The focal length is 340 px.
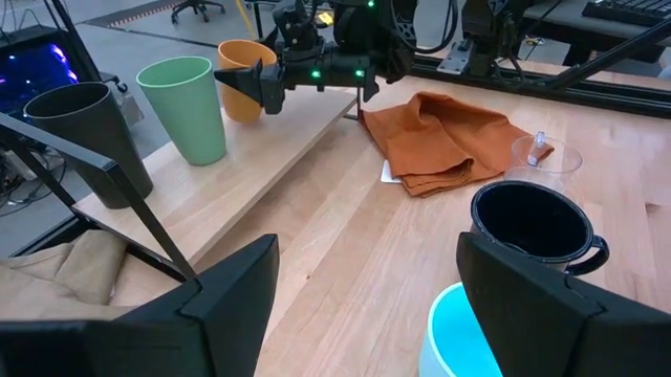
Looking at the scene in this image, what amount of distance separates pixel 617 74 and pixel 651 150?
0.876ft

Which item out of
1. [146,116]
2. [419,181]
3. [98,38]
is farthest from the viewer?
[98,38]

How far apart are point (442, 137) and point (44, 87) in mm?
2246

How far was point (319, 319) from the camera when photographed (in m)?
0.338

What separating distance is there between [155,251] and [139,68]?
11.008 feet

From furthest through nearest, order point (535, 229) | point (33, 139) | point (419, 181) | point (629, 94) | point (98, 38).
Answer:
point (98, 38), point (629, 94), point (419, 181), point (535, 229), point (33, 139)

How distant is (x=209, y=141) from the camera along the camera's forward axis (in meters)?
0.441

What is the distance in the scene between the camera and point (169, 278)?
0.384 m

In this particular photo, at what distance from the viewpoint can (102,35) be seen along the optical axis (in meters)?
3.807

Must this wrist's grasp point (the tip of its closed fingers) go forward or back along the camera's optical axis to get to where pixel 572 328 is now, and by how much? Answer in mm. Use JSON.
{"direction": "back", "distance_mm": 48}

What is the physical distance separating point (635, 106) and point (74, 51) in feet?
8.100

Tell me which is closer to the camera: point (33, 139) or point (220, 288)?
point (220, 288)

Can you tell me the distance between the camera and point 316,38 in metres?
0.431

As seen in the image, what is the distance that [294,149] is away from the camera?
482 mm

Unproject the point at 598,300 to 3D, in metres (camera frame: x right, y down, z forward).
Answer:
(0.049, 0.021, 0.064)

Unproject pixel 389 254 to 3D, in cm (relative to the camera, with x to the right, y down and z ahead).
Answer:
(6.0, 7.3, 39.4)

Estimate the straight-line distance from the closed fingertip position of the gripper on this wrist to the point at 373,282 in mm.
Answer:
271

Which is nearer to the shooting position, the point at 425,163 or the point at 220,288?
the point at 220,288

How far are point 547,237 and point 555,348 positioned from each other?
333mm

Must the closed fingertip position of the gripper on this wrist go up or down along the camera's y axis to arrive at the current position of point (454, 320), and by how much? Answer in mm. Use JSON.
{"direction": "down", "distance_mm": 86}

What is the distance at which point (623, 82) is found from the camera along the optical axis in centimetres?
66.3

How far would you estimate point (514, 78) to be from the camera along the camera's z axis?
27.13 inches

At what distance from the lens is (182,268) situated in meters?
0.340

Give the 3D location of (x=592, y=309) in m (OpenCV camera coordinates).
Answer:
(0.046, 0.021, 0.060)

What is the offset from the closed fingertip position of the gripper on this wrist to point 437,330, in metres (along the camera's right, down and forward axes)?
(0.069, 0.091, 0.159)

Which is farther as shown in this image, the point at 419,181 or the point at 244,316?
the point at 419,181

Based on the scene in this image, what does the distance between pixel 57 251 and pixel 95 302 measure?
92mm
